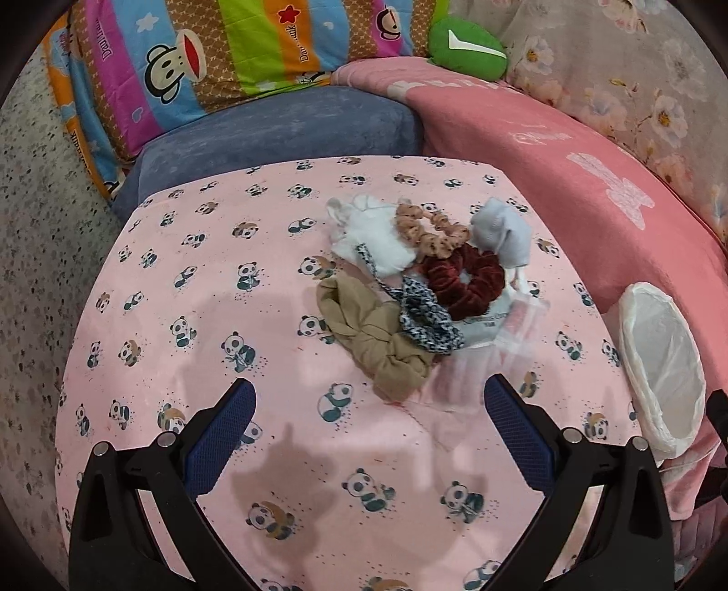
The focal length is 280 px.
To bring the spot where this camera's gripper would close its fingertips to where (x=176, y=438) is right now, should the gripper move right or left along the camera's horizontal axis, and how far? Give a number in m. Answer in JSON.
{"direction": "left", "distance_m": 0.060}

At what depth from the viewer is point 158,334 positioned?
21.8 centimetres

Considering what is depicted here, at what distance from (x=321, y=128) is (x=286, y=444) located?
1.959ft

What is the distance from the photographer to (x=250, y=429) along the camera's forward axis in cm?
18.0

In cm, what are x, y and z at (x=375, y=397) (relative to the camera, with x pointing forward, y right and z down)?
(20.0, 0.4, 7.4)

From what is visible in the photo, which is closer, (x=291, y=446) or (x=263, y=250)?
(x=291, y=446)

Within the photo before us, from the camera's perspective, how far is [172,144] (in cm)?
47.9

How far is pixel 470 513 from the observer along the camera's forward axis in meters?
0.147

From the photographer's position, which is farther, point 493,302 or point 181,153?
point 181,153

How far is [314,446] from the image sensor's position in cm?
17.7

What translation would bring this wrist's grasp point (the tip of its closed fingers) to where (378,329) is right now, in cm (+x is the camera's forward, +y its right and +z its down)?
(6.0, 0.6, -1.3)

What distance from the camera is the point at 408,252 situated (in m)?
0.234

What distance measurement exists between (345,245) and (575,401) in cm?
25.4

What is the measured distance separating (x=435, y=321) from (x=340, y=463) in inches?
4.70

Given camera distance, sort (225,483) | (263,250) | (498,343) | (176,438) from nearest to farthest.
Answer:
(176,438)
(225,483)
(498,343)
(263,250)

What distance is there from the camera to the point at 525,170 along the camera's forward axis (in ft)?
1.408

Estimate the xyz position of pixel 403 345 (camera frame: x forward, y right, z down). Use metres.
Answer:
(0.181, 0.022, 0.031)

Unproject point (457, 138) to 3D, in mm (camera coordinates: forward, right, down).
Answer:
(538, 195, -359)

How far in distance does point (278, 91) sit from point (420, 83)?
0.449m

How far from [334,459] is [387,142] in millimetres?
685

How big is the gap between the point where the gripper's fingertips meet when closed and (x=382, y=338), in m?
0.059

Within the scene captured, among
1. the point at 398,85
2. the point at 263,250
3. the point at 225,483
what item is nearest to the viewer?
the point at 225,483

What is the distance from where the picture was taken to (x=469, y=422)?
7.42 inches

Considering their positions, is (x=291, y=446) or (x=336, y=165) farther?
(x=336, y=165)

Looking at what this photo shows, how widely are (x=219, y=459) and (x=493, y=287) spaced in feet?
0.704

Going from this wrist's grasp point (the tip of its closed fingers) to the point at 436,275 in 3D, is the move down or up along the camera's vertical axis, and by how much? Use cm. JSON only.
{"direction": "up", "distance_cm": 5.3}

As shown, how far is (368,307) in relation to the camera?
0.202m
